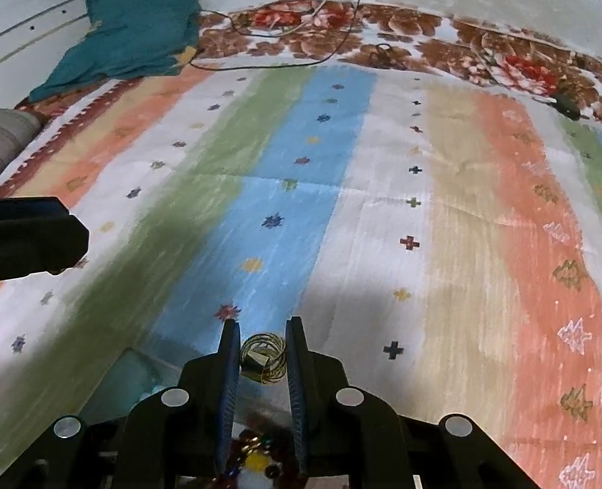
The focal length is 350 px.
Between the spot at pixel (107, 19) and the spot at pixel (371, 65), the one closer to the camera is the spot at pixel (371, 65).
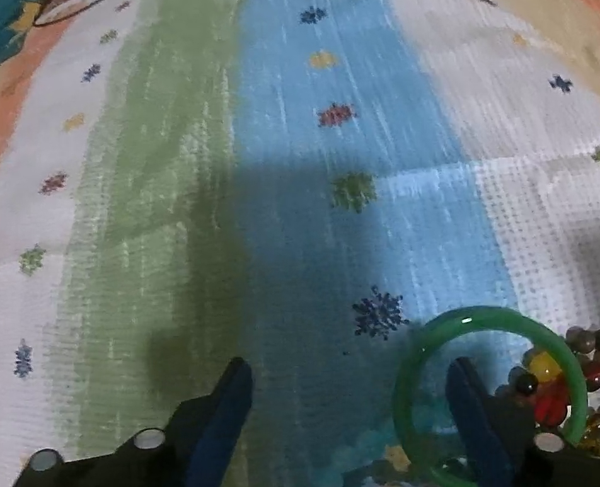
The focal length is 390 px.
Between the spot at pixel (425, 389) and the spot at pixel (201, 12), the one closer to the camera is the spot at pixel (425, 389).
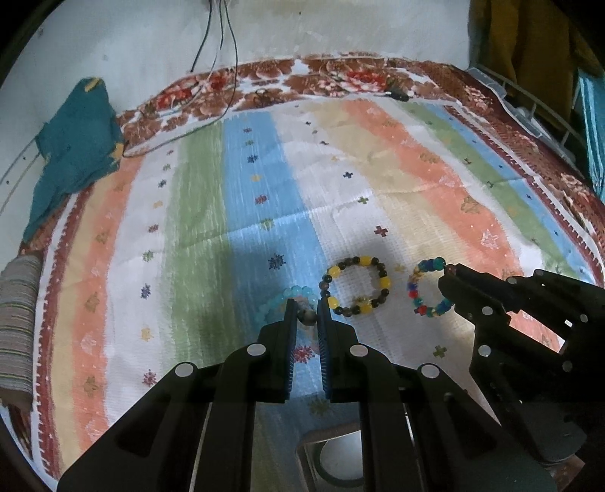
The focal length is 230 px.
Between the spot at pixel (222, 329) and the spot at pixel (164, 248), the one closer to the camera is the spot at pixel (222, 329).
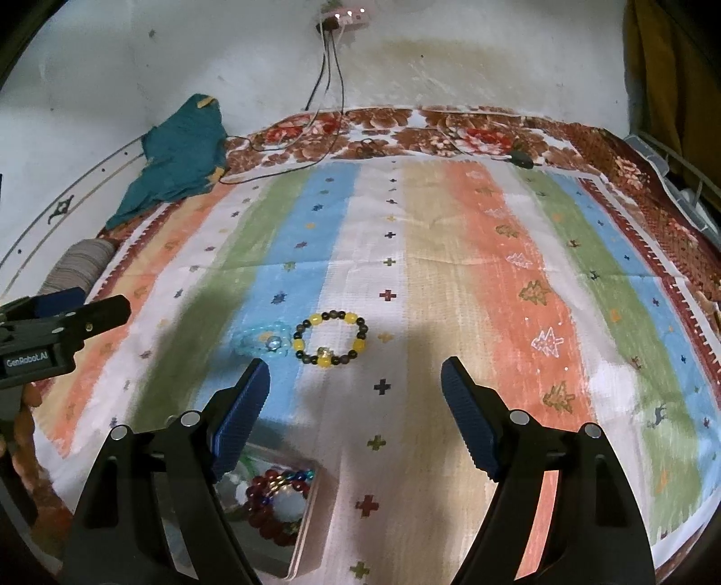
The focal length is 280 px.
Between the spot at pixel (299, 341) and the spot at pixel (399, 57), the one closer to the camera is the spot at pixel (299, 341).
